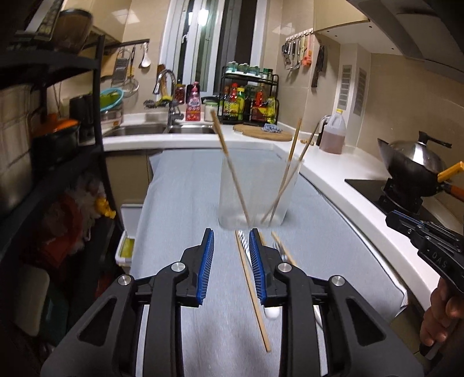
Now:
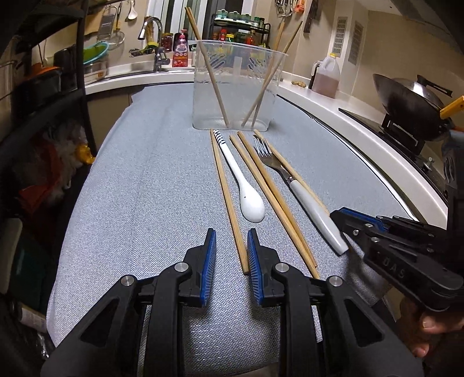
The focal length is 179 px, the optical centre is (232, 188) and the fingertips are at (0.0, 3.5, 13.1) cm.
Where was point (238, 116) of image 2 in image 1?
[258, 207]
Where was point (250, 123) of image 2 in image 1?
[268, 220]
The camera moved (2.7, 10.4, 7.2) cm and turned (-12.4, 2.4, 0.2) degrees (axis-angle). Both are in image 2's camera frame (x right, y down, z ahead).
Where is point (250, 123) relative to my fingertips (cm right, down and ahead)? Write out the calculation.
Match in image 1: (268, 220)
Lens distortion: too large to triangulate
Estimated depth ≈ 30.9 cm
Right of the camera ≈ 3.3 cm
Down from the camera ≈ -11.9 cm
From the fingertips = (right, down, depth) - fingertips = (3.3, -11.9, 30.9) - (0.0, 3.5, 13.1) = (3.3, -15.4, 17.8) cm
Between the fingers? no
